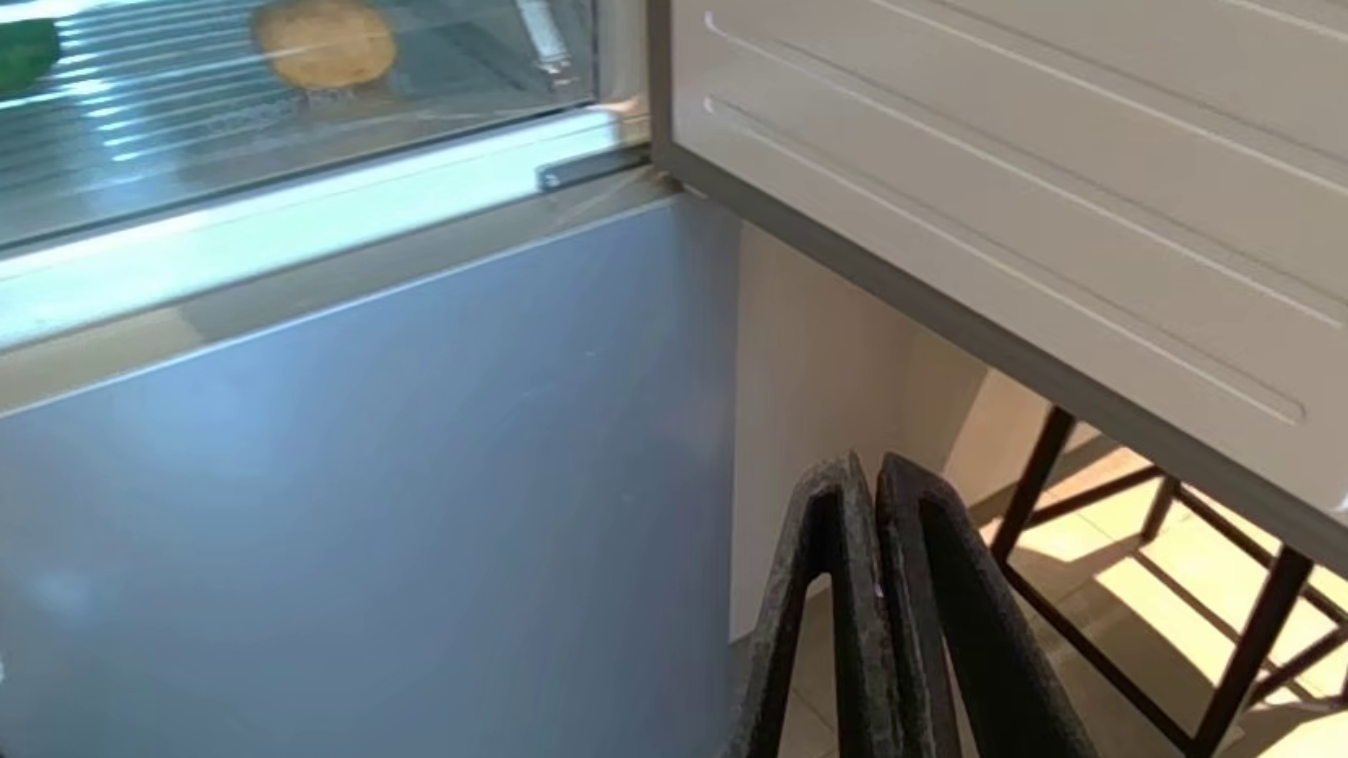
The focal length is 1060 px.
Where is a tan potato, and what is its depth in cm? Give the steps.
Location: (320, 33)
Edge pixels: (255, 40), (393, 40)
Size in the image = 393 - 255 = 138 px
True size ~ 8.0 cm
Depth = focal length * true size / size in the image = 1060 * 8.0 / 138 = 61.4 cm
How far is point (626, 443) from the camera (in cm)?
89.6
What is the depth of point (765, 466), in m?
1.167
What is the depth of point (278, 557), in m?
0.739
